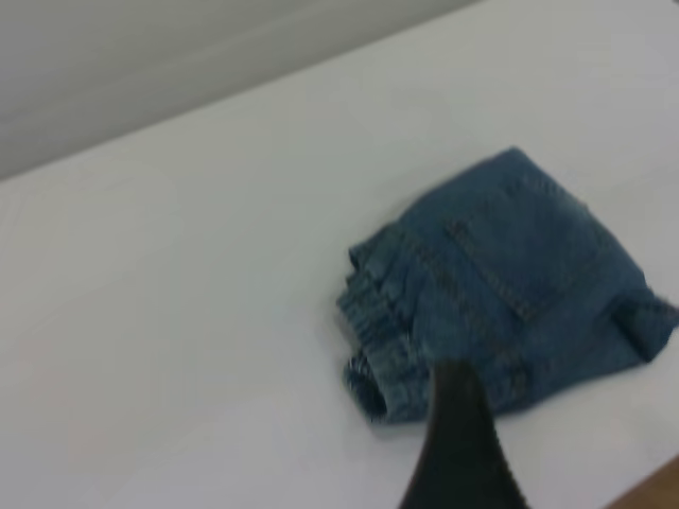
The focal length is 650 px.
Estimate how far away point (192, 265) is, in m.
0.628
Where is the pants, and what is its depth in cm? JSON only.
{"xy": [508, 276], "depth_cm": 59.0}
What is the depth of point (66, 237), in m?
0.640
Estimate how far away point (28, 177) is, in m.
0.677
